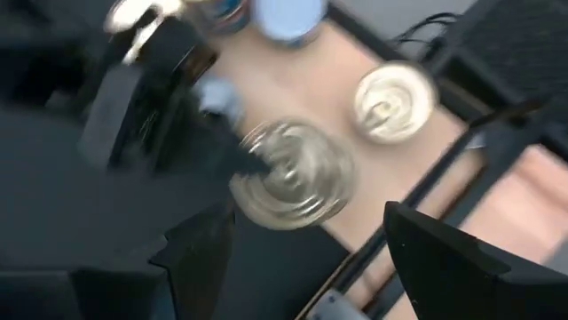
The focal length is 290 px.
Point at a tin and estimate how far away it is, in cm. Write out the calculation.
Location: (395, 103)
Endpoints: (367, 136), (419, 67)
Size in the image = sqrt((419 - 367)**2 + (136 - 67)**2) = 86 px
Physical size ~ 9.2 cm
Distance = focal length * physical size / size in the image = 290 * 9.2 / 86 = 31.0 cm
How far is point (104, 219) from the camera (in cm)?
42.6
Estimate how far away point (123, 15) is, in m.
0.30
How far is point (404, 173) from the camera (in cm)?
34.1
